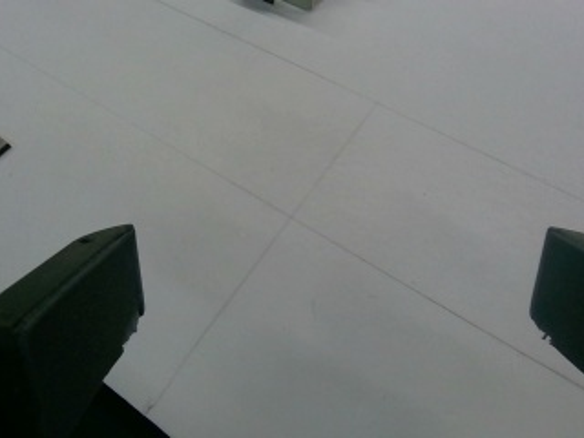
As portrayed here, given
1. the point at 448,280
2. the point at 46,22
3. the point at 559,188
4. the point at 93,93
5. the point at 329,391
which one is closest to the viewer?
the point at 329,391

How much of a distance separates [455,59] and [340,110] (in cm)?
8.9

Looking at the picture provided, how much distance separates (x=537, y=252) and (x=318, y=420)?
0.134m

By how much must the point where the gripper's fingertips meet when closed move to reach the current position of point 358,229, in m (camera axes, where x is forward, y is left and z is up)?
(0.089, -0.023, 0.001)

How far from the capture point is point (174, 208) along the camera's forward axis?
20.7 cm

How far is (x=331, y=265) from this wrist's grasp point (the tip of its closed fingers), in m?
0.082

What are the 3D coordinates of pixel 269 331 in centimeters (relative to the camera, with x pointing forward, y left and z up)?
(17.9, 1.0, -5.0)

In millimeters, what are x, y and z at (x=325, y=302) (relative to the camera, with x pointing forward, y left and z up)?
(184, -16, -39)

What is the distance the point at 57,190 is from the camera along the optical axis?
0.213m

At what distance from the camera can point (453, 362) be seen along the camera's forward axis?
0.172 m

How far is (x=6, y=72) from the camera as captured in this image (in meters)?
0.252

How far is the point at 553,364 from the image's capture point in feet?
0.564

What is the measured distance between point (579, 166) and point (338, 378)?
17.8 cm

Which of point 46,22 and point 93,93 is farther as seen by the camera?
point 46,22

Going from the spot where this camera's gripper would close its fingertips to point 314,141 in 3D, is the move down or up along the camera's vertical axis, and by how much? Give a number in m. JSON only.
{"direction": "up", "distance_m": 0.050}

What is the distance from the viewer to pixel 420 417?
6.41 inches

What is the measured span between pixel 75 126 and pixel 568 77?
1.001 feet

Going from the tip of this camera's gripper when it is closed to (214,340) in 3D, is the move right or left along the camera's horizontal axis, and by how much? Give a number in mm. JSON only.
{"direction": "left", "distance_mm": 45}

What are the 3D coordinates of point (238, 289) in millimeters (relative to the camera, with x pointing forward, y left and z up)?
(188, 25, -33)

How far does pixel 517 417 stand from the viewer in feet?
0.533

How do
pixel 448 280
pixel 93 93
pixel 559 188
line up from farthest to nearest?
pixel 93 93 > pixel 559 188 > pixel 448 280

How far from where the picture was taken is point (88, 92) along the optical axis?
0.244m

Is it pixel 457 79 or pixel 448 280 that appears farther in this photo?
pixel 457 79

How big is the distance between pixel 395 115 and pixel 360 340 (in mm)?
132

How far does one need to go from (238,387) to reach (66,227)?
0.391ft

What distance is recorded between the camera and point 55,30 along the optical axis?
269mm

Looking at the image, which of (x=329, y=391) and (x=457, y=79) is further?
(x=457, y=79)
